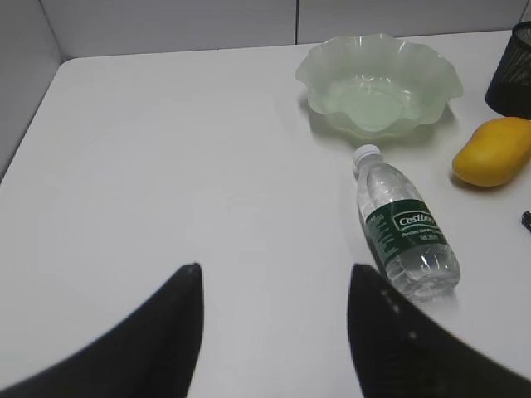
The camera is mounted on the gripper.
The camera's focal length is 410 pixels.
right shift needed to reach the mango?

Yes.

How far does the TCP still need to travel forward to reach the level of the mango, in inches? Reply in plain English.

12.7 inches from the fingertips.

